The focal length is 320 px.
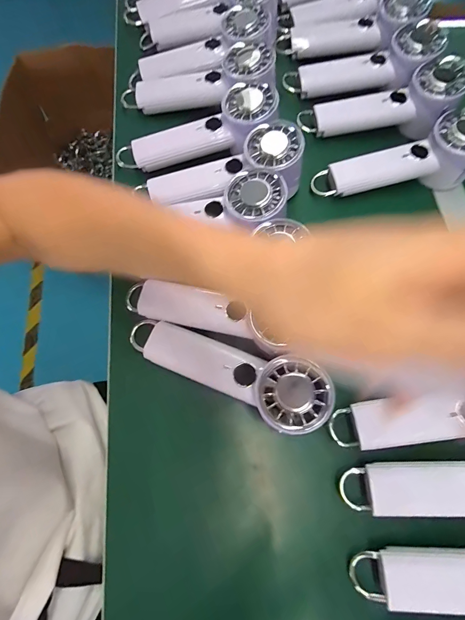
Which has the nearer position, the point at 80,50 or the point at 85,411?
the point at 85,411

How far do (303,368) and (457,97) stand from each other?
0.370 metres

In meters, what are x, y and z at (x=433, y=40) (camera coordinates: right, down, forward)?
(0.244, -0.327, 0.386)

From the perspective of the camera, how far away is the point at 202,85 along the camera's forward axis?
15.77 inches

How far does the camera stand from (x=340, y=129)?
1.330ft

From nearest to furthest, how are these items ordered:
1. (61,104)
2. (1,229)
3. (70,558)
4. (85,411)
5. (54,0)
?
(1,229) → (70,558) → (85,411) → (61,104) → (54,0)

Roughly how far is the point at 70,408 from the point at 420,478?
39.0cm

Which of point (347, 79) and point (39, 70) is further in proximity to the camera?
point (39, 70)

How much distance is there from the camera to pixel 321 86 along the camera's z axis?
1.435 ft

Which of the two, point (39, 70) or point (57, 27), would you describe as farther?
point (57, 27)

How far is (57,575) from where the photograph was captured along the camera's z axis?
314mm

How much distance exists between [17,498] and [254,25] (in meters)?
0.562

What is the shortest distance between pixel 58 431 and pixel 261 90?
1.485 feet

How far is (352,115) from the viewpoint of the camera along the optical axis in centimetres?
39.7

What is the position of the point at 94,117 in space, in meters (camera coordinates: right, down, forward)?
(-0.469, -0.655, 1.082)

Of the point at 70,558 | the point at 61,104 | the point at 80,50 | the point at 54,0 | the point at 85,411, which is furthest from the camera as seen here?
the point at 54,0

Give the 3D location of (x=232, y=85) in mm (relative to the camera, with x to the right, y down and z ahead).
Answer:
(0, -260, 369)

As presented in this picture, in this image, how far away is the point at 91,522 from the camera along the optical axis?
1.145ft

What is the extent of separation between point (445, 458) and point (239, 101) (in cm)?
41.5

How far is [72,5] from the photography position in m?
1.660

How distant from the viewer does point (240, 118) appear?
35.6 centimetres

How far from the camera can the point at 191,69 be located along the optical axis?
0.415m

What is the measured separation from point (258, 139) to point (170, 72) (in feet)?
0.594
